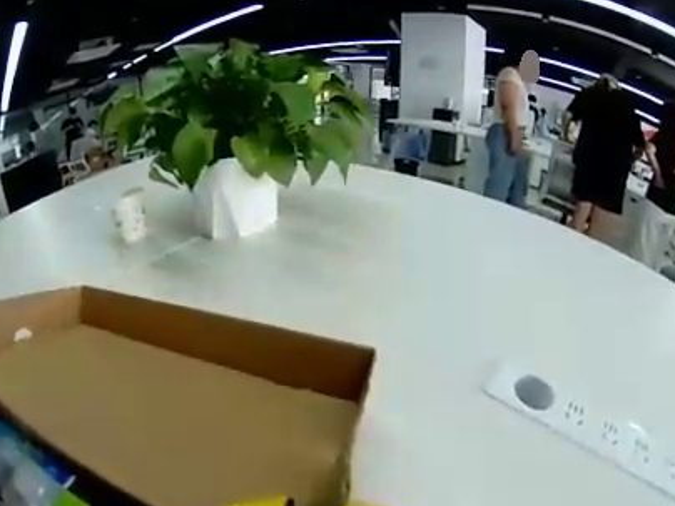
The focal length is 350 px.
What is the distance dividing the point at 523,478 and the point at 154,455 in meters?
0.237

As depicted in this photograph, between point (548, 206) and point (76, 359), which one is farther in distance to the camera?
point (548, 206)

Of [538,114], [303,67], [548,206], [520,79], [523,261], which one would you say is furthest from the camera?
[538,114]

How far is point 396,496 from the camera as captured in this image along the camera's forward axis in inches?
7.00

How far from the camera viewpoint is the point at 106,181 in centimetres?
109.0

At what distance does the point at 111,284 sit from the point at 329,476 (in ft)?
1.354

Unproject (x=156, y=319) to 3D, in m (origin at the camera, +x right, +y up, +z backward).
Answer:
(-0.152, -0.051, -0.264)

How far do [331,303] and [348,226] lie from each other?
22.4 centimetres

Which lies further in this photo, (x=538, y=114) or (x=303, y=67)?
(x=538, y=114)

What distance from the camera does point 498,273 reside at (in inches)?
18.01

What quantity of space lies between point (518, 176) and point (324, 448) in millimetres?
2780

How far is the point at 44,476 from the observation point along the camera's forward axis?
98 millimetres

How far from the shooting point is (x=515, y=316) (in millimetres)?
364

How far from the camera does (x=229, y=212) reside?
0.494 meters

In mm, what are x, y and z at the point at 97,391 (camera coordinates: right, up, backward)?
(-148, -78, -167)

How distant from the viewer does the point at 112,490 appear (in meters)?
0.099

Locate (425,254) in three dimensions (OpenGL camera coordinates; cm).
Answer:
(12.4, 0.1, -49.0)

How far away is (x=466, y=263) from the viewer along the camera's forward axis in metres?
0.474

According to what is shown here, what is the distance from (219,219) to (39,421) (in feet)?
1.307

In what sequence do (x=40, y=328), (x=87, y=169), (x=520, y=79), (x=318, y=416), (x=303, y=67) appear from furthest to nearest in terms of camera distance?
1. (x=87, y=169)
2. (x=520, y=79)
3. (x=303, y=67)
4. (x=40, y=328)
5. (x=318, y=416)

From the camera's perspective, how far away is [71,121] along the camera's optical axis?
4.350m

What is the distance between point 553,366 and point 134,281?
0.505 m

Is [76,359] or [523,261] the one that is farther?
[523,261]
